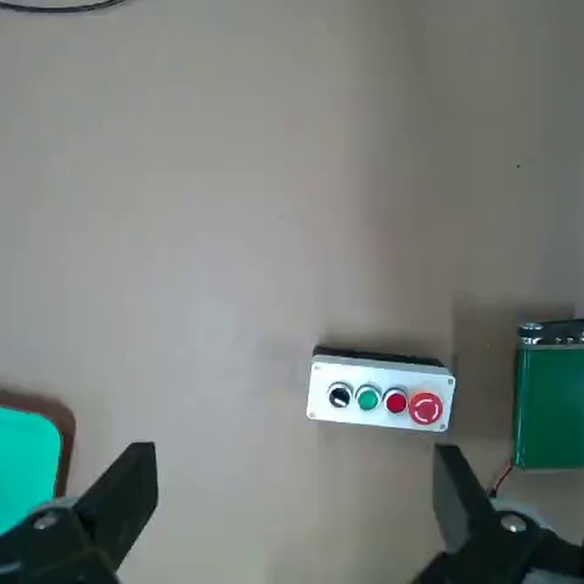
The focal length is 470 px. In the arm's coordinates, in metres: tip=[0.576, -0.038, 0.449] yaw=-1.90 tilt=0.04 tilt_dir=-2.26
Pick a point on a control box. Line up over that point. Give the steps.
Control box: at (382, 389)
Where the gripper would land: (310, 289)
Error right in the picture ≈ 0.084 m
Error up in the picture ≈ -0.112 m
Picture right, in the arm's axes = (cos(yaw), sin(yaw)) = (cos(-1.90), sin(-1.90)) = (-0.323, -0.946)
Picture up, in the arm's axes = (-sin(yaw), cos(yaw)) = (0.946, -0.323)
Move = error right × picture right + error up × picture up = 0.084 × (-0.323, -0.946) + (-0.112) × (0.946, -0.323) = (-0.133, -0.043) m
Target = tip + move = (0.576, -0.038) + (-0.133, -0.043) = (0.443, -0.081) m
Length of the move = √((-0.133)² + (-0.043)²) = 0.140 m
Lined up before moving (within 0.02 m)? 0.140 ≥ 0.02, so no
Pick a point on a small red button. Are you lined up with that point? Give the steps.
Small red button: at (425, 408)
Where the gripper would land: (310, 289)
Error right in the picture ≈ 0.130 m
Error up in the picture ≈ -0.128 m
Picture right, in the arm's axes = (cos(yaw), sin(yaw)) = (cos(-1.90), sin(-1.90)) = (-0.323, -0.946)
Picture up, in the arm's axes = (-sin(yaw), cos(yaw)) = (0.946, -0.323)
Move = error right × picture right + error up × picture up = 0.130 × (-0.323, -0.946) + (-0.128) × (0.946, -0.323) = (-0.163, -0.082) m
Target = tip + move = (0.576, -0.038) + (-0.163, -0.082) = (0.413, -0.120) m
Length of the move = √((-0.163)² + (-0.082)²) = 0.182 m
Lined up (within 0.02 m)? 0.182 ≥ 0.02, so no
